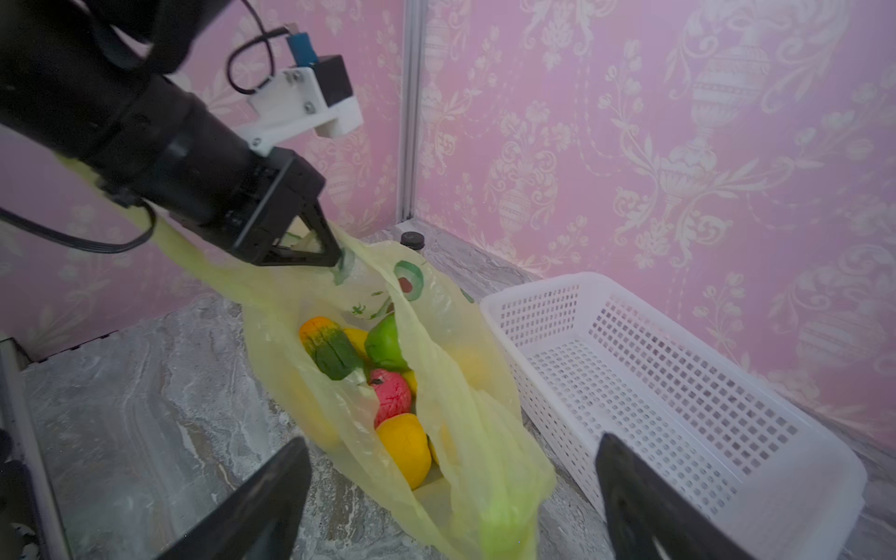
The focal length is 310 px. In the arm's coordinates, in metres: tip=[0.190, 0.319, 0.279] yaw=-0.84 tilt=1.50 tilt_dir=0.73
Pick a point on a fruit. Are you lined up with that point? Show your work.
Fruit: at (402, 436)
Where the gripper would land if it went straight down: below the picture
Error right in the picture ≈ -0.023 m
Error up in the picture ≈ 0.136 m
Picture right, in the arm's axes = (cos(yaw), sin(yaw)) = (cos(-0.84), sin(-0.84)) = (0.667, -0.745)
Picture up, in the arm's axes = (-sin(yaw), cos(yaw)) = (0.745, 0.667)
Move = error right × picture right + error up × picture up = -0.023 × (0.667, -0.745) + 0.136 × (0.745, 0.667) = (0.086, 0.108) m
New position = tip + move = (0.190, 0.319) + (0.086, 0.108) = (0.276, 0.427) m
Length of the move = √(0.086² + 0.108²) = 0.138 m
Lined up (within 0.02 m)? 0.138 ≥ 0.02, so no
